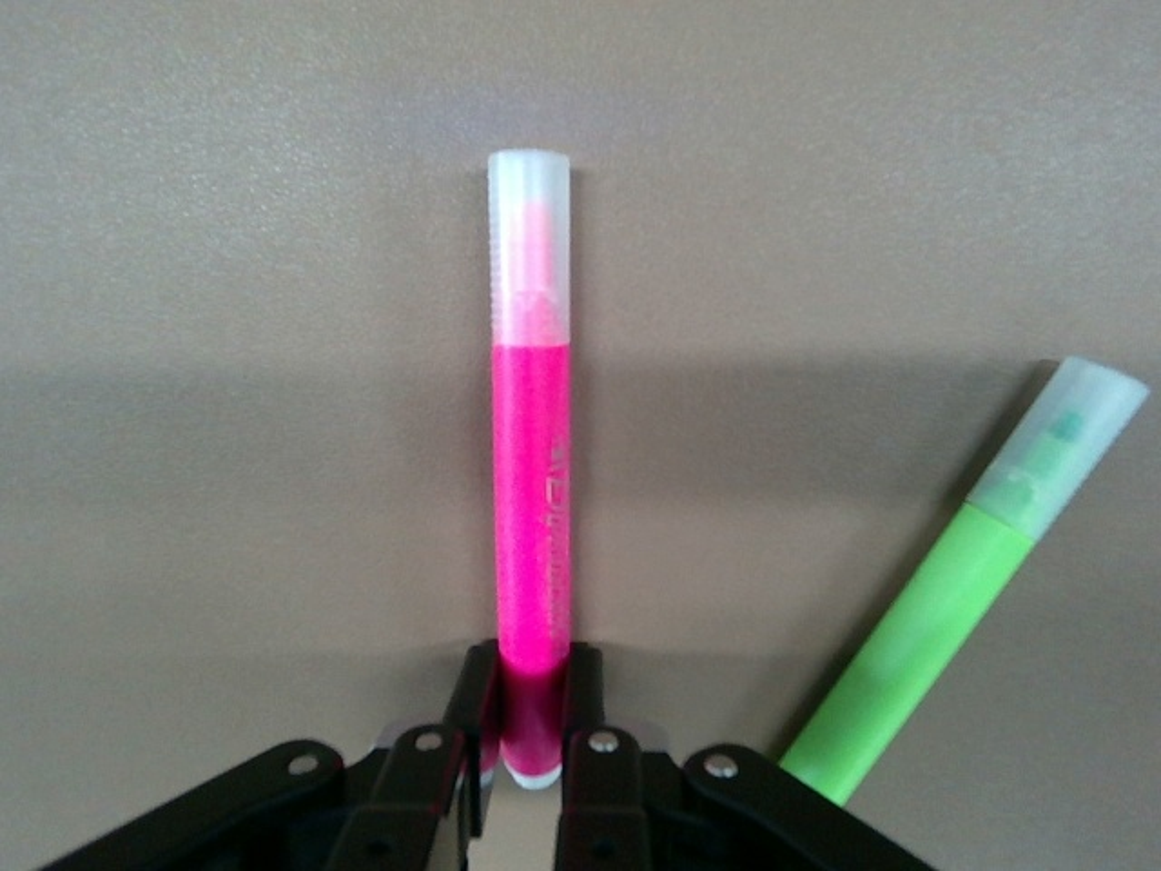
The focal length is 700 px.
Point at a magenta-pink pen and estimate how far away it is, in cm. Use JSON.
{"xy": [526, 180], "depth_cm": 12.4}
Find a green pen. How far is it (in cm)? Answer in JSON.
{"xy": [1085, 403], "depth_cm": 13.4}
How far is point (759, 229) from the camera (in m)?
0.14
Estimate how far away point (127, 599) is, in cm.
15.8
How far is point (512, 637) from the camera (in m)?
0.14
